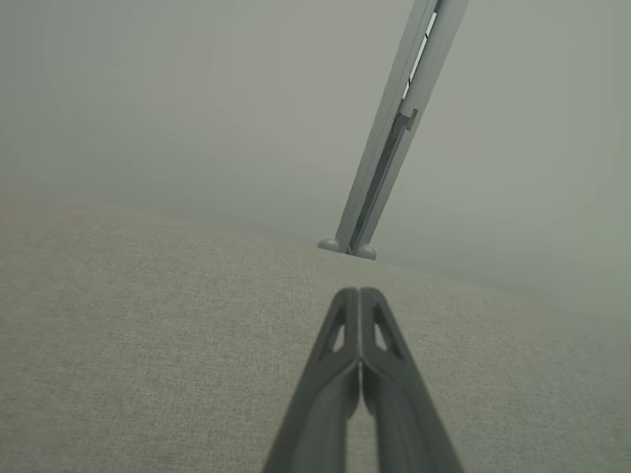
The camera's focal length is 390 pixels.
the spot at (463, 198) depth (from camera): 71.4 cm
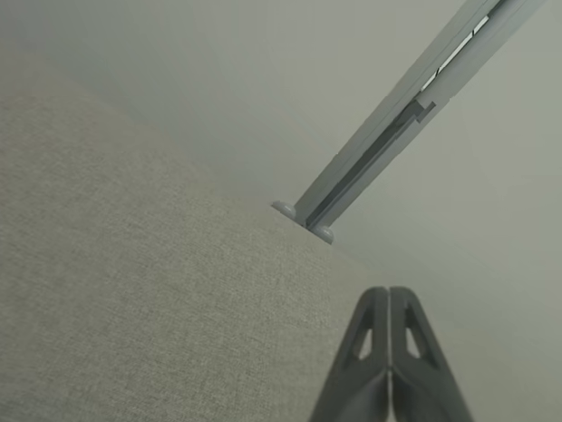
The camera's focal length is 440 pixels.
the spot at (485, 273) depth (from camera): 74.4 cm
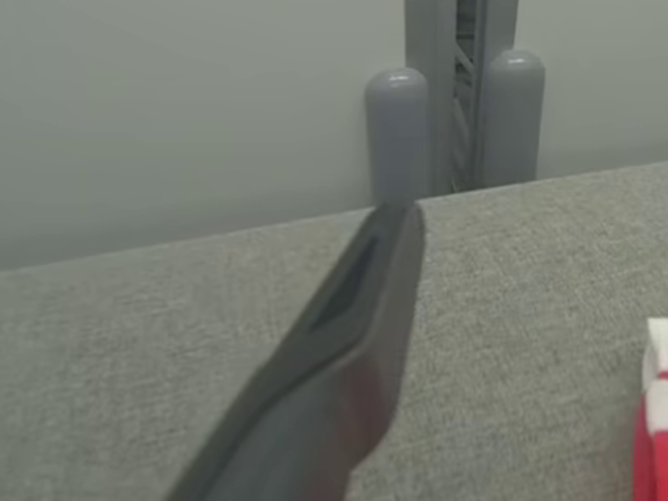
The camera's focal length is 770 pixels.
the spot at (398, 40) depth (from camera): 47.2 cm
